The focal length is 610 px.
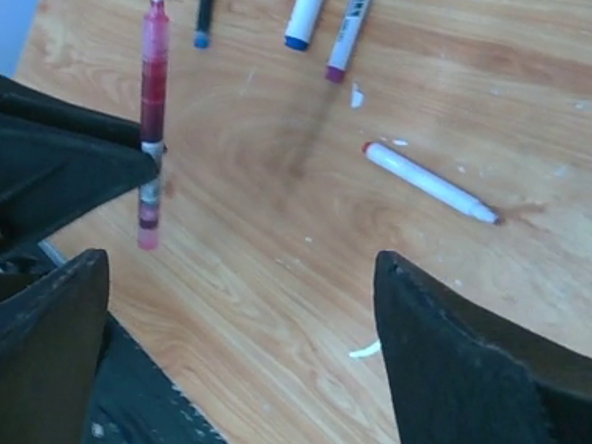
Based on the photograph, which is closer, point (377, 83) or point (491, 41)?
point (491, 41)

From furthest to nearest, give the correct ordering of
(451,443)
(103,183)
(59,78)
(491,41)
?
1. (59,78)
2. (491,41)
3. (103,183)
4. (451,443)

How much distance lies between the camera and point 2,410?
0.083 metres

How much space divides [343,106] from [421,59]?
5.3cm

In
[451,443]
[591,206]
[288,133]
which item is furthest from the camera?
[288,133]

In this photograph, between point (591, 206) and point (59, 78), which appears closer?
point (591, 206)

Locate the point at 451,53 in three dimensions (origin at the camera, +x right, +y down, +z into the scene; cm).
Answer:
(7.9, -8.6, 31.2)

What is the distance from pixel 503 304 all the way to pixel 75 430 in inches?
8.37

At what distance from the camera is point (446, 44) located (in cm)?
31.4

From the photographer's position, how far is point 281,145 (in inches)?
15.05

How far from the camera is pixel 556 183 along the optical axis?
0.897ft

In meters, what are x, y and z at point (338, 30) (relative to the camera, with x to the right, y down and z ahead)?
(0.026, -0.116, 0.362)

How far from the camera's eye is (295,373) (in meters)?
0.356

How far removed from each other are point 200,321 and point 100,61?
0.277 metres

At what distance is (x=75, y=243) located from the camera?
53.3cm

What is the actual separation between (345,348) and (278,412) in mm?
62

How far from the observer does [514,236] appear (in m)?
0.282

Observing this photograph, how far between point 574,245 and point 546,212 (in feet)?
0.060

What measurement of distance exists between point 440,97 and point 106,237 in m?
0.309

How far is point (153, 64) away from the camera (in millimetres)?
212

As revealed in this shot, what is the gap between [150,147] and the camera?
0.236m

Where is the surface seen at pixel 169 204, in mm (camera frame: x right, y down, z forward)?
(-95, -13, 450)

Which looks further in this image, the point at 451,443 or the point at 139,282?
the point at 139,282
